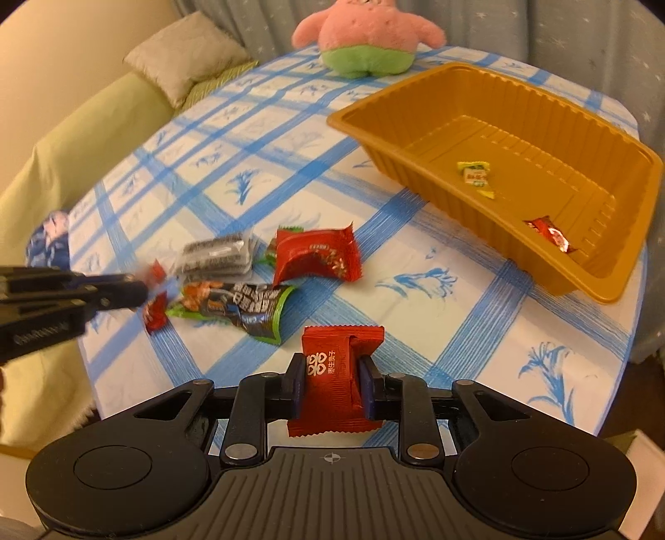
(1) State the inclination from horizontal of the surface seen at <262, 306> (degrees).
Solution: 19 deg
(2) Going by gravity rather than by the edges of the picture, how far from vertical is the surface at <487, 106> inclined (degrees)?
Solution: 11 deg
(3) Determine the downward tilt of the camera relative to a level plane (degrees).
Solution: 53 deg
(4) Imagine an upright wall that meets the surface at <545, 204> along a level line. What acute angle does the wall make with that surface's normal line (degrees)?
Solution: 1 deg
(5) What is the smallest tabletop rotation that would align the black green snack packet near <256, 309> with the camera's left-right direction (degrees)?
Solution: 15 deg
